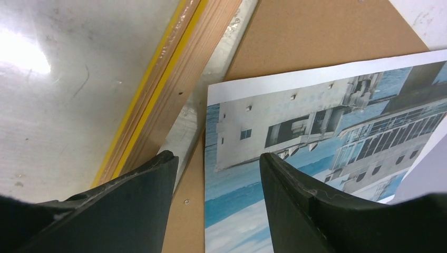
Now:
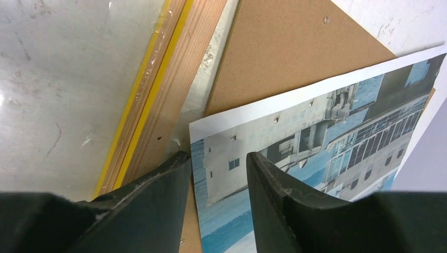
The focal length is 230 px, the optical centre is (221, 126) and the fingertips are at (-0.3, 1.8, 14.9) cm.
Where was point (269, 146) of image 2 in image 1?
[282, 123]
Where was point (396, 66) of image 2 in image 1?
[427, 60]
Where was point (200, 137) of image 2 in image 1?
[216, 101]
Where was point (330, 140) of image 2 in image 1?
[344, 127]
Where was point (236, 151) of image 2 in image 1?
[249, 122]
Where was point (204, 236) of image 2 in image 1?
[207, 200]
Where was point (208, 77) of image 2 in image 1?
[232, 42]
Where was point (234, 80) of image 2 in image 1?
[257, 49]
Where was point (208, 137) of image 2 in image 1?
[224, 103]
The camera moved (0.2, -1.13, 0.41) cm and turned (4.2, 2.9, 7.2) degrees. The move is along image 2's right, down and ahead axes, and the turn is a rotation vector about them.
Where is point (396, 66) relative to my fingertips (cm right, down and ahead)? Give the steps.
Same point in image 1: (427, 60)
Lens distortion: small
Without the rotation = (427, 60) rotated by (-4.2, -2.9, -7.2) degrees = (395, 57)
Shift in y = 57 − 66 = -9 px, too small to triangulate
Depth ≈ 25.5 cm
Right of the camera ≈ 19.7 cm
Down from the camera ≈ -6.8 cm
From the fingertips = (right, down, depth) − fingertips = (19.7, -6.8, 25.5) − (-0.3, 1.8, 14.9) = (20.0, -8.6, 10.6) cm
Between the fingers? no
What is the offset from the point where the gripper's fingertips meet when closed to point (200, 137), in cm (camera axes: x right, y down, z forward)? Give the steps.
Same point in image 1: (216, 101)
Lens distortion: small
Without the rotation = (216, 101) rotated by (-4.2, -2.9, -7.2) degrees = (202, 119)
Shift in y = 119 − 137 = -18 px
Pixels from centre = 119 − 126 = -7 px
Depth = (focal length × move down − pixels from centre × move ahead) / shift = (230 × (-1.13) − (-7) × 0.41) / (-18) = (-259.9 − (-2.87)) / (-18) = -257.03 / (-18) = 14.3 cm
Right of the camera = (x − centre x) × depth / focal length = (200 − 221) × 14.3 / 230 = -1.3 cm
Down from the camera = (y − centre y) × depth / focal length = (137 − 126) × 14.3 / 230 = 0.7 cm
From the fingertips = (right, down, depth) − fingertips = (-1.3, 0.7, 14.3) − (-0.3, 1.8, 14.9) = (-1.0, -1.1, -0.6) cm
Between the fingers? maybe
